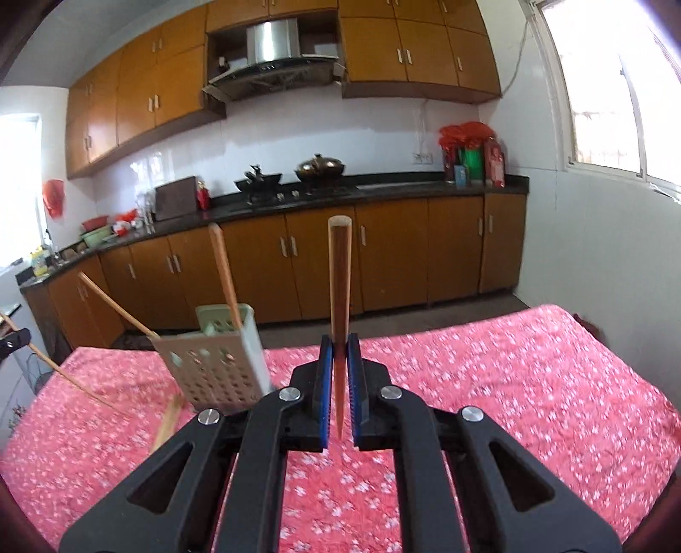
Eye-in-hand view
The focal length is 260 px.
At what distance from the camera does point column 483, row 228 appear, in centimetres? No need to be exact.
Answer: 141 centimetres
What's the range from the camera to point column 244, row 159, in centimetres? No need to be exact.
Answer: 170 centimetres
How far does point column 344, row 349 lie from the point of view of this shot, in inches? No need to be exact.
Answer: 4 inches
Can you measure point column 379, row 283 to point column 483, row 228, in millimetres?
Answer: 733 millimetres
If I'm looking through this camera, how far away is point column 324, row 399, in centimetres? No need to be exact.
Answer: 7 centimetres
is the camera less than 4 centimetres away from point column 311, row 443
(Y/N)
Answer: N
